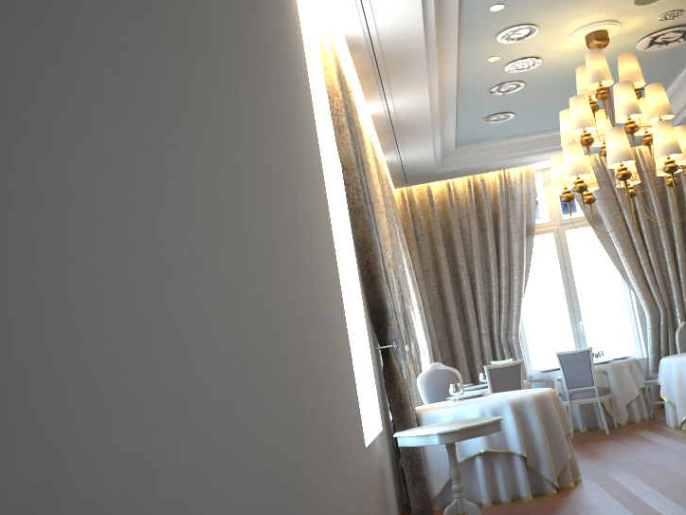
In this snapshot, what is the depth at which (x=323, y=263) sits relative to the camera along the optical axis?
498cm

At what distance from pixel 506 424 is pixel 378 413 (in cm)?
111

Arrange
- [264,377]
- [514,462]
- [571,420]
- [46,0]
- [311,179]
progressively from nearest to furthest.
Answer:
[46,0] → [264,377] → [311,179] → [514,462] → [571,420]

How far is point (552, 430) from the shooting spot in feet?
23.8

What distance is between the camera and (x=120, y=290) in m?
1.75

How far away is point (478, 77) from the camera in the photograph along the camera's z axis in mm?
9480

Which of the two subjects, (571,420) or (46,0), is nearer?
(46,0)

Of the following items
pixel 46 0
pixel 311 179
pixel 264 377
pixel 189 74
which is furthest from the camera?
pixel 311 179

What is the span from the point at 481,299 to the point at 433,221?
1465 millimetres

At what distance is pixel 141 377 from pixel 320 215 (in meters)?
3.49

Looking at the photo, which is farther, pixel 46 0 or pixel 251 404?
pixel 251 404

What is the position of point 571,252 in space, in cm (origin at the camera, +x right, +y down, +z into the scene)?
(547, -11, 1986)

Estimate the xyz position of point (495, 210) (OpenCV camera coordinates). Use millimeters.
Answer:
(2468, -769, 13528)

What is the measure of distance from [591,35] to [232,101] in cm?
629

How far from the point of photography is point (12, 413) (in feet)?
4.11

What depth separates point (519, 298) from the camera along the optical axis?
1298 cm

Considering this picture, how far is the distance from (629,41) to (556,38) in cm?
100

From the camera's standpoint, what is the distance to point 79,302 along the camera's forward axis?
1.54 meters

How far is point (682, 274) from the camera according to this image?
504 inches

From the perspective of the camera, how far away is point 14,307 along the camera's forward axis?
1307 mm

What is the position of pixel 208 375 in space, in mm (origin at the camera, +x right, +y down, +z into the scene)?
(-357, 314, 2267)

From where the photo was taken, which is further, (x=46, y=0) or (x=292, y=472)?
(x=292, y=472)

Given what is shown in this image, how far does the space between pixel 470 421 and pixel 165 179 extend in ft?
15.1
